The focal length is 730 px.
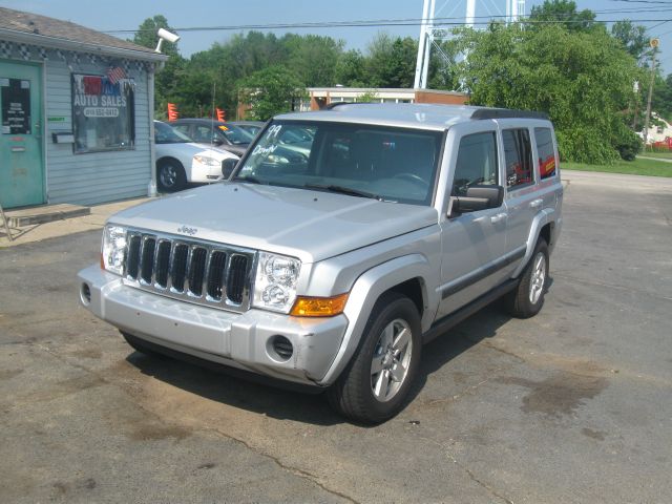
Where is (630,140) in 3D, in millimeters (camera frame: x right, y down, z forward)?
(15891, -6034, 39531)

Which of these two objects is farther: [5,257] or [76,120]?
[76,120]

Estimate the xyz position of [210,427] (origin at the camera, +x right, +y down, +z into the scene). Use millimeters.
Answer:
(-756, 1060, 4414)

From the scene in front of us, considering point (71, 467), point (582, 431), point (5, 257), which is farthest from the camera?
point (5, 257)

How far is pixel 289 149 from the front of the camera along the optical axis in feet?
19.3

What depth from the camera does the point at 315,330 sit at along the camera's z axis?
3.90 meters

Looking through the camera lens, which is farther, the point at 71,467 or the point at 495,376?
the point at 495,376

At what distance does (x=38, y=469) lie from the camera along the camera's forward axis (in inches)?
150

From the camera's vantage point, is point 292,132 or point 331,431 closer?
point 331,431

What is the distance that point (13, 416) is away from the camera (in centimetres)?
441

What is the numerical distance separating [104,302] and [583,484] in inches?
118

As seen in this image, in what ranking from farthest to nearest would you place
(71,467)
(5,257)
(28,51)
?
(28,51) → (5,257) → (71,467)

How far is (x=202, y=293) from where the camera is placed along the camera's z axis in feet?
13.9

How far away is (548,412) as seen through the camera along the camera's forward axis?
16.4 ft

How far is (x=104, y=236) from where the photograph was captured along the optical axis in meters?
4.79

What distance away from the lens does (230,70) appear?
67.6m

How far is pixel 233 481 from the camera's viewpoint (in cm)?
380

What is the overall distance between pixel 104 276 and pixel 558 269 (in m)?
6.80

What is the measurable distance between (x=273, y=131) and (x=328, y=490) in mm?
3146

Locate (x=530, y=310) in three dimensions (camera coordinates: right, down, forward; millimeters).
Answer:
(1937, 579, 7285)

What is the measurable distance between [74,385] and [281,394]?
4.57ft

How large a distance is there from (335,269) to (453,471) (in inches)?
51.3

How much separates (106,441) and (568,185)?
2051 centimetres
